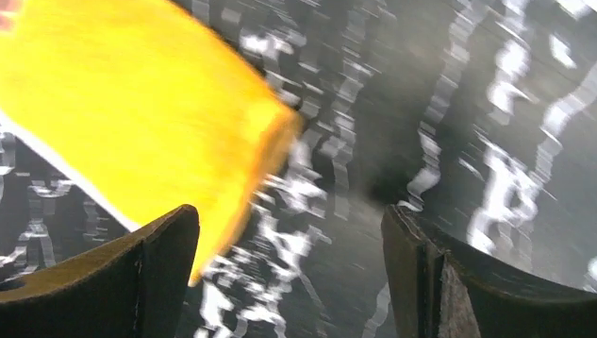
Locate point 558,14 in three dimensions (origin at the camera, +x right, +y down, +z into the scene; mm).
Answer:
(112, -66, 169)

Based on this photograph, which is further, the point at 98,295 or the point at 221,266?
the point at 221,266

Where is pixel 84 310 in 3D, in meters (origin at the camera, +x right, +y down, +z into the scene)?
(-0.038, 0.025, 0.074)

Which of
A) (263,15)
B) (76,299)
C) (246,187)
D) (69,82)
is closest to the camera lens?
(76,299)

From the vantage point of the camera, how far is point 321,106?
0.213 metres

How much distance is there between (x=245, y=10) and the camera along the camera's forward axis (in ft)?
0.712

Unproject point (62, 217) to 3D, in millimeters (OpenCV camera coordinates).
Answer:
(-165, 34, 290)

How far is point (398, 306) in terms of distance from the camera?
126 mm

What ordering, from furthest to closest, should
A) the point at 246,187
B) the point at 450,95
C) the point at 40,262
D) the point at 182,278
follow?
1. the point at 40,262
2. the point at 246,187
3. the point at 450,95
4. the point at 182,278

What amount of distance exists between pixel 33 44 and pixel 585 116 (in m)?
0.315

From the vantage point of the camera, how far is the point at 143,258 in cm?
10.1

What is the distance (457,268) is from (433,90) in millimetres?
127

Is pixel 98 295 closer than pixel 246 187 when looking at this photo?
Yes

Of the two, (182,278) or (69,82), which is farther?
(69,82)

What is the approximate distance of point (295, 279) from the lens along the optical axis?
237 millimetres

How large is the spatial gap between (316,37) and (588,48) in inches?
4.80

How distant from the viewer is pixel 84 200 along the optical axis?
0.280 m

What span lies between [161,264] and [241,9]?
0.502ft

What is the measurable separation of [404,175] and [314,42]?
0.081m

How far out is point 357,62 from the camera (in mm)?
202

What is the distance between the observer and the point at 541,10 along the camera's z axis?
17.1cm

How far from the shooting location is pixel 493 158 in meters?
0.189

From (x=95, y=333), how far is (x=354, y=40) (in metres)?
0.168
